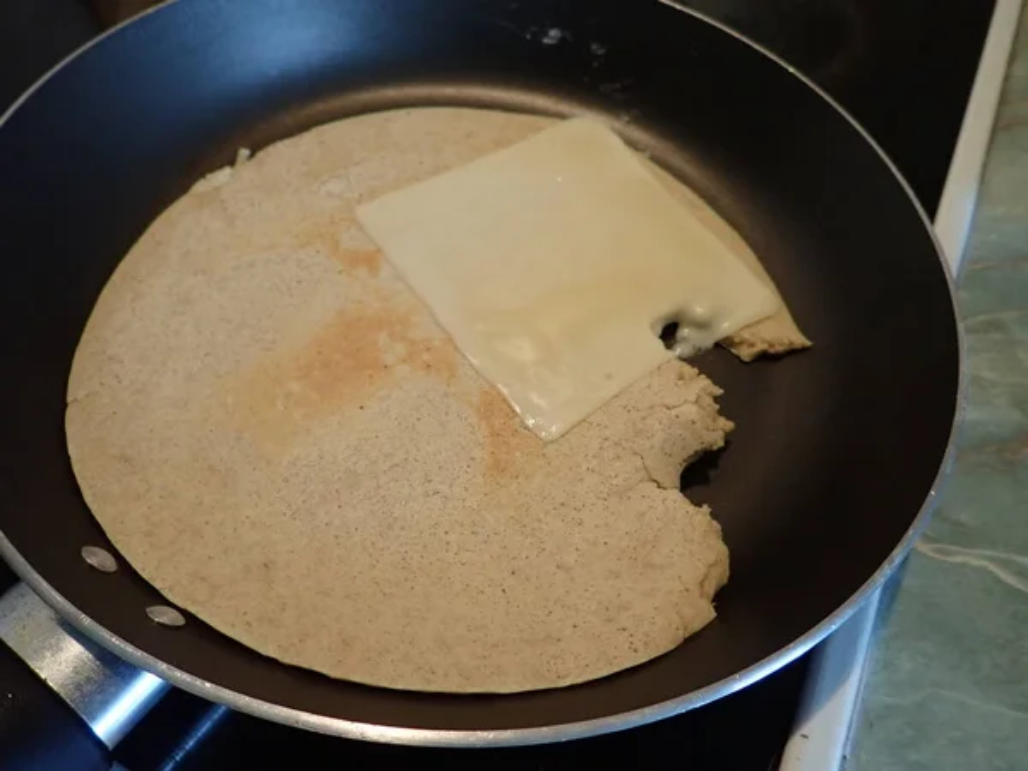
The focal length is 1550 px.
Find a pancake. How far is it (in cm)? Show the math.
Location: (376, 442)
Edge pixels: (119, 273), (679, 643)
Apparent span = sqrt((679 - 119)^2 + (643 - 273)^2) = 671 px
True span ≈ 18.8 cm
Distance = focal length * true span / apparent span = 1550 * 18.8 / 671 = 43.4 cm
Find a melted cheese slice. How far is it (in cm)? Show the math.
Location: (562, 269)
Edge pixels: (357, 211), (768, 314)
Apparent span = sqrt((768 - 357)^2 + (314 - 211)^2) = 424 px
True span ≈ 12.8 cm
Distance = focal length * true span / apparent span = 1550 * 12.8 / 424 = 46.8 cm
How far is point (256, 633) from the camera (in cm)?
40.3
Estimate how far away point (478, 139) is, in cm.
50.2
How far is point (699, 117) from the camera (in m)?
0.505
